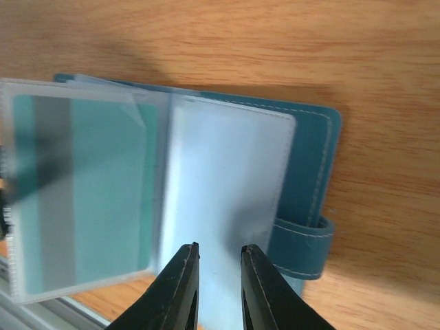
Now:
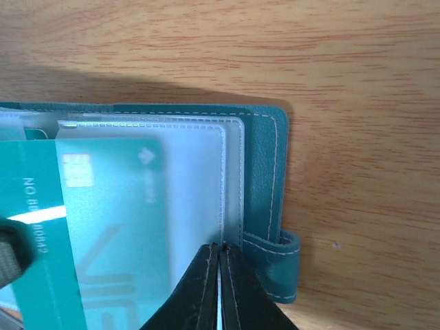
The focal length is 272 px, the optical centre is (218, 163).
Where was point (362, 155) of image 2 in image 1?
[356, 137]
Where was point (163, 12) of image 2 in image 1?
[201, 17]
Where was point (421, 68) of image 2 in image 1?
[403, 70]
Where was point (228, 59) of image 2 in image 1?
[253, 57]
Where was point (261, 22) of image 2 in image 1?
[282, 29]
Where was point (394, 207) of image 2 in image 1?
[379, 179]
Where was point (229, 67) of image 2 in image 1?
[253, 63]
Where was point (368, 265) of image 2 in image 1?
[357, 227]
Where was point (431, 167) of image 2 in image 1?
[408, 147]
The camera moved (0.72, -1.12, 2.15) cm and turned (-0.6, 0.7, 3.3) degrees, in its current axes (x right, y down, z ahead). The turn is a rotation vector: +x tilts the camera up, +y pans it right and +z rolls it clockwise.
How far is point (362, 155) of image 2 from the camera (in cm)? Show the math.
Same point in image 1: (356, 137)
Lens distortion: small
With the camera's turn undone = (356, 137) rotated by (0.6, -0.7, -3.3) degrees = (350, 127)
Shift in y = 127 - 155 = -28 px
Pixels from centre = 127 - 163 = -36 px
Depth = (focal length * move down - pixels from centre * move ahead) / shift = (272 * (-1.12) - (-36) * 2.15) / (-28) = (-304.64 - (-77.4)) / (-28) = -227.24 / (-28) = 8.1 cm
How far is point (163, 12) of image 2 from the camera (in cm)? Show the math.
Same point in image 1: (201, 17)
Lens distortion: small
With the camera's turn undone = (201, 17) rotated by (0.6, -0.7, -3.3) degrees = (189, 14)
Shift in x = 189 - 163 = 26 px
Pixels from centre = 189 - 218 = -29 px
Depth = (focal length * move right - pixels from centre * move ahead) / shift = (272 * 0.72 - (-29) * 2.15) / 26 = (195.84 - (-62.35)) / 26 = 258.19 / 26 = 9.9 cm
